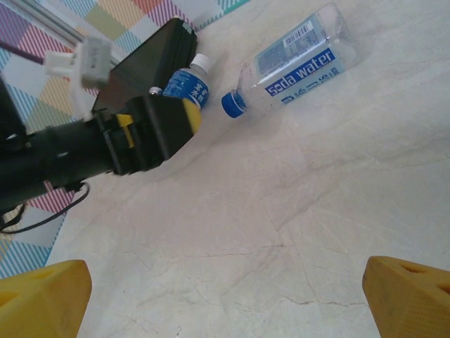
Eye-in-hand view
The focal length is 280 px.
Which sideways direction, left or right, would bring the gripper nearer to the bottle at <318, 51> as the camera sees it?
right

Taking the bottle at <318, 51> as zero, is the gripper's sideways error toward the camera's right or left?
left

